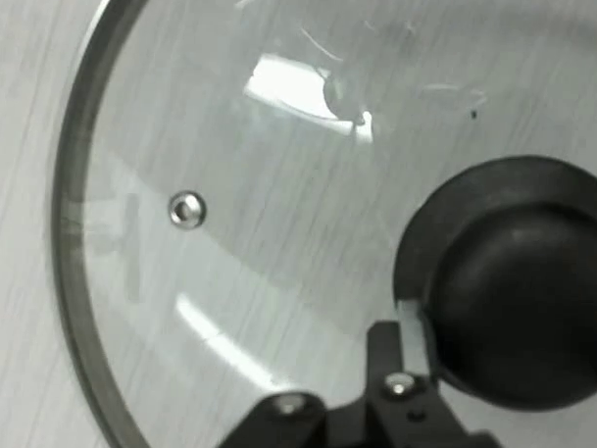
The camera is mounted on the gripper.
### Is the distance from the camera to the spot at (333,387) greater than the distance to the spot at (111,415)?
Yep.

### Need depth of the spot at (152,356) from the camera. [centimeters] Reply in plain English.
The distance between the lens and the spot at (152,356) is 29.0 cm.

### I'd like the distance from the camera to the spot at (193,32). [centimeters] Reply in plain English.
The camera sees the spot at (193,32) at a depth of 25.4 cm.

